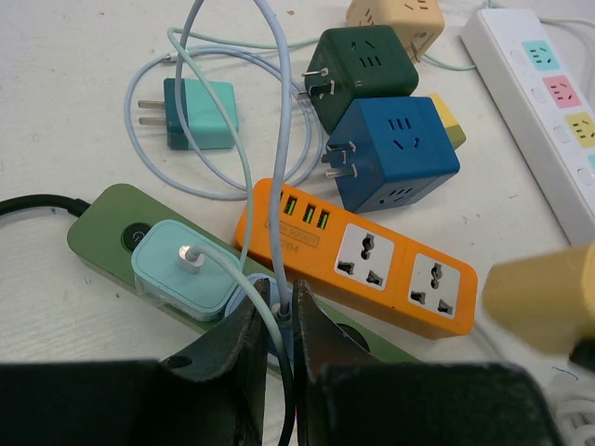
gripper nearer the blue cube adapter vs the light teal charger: light teal charger
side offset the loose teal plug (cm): 5.6 to the left
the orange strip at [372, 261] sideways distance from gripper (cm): 5.0 to the right
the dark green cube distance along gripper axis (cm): 15.8
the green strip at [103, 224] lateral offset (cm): 9.5 to the left
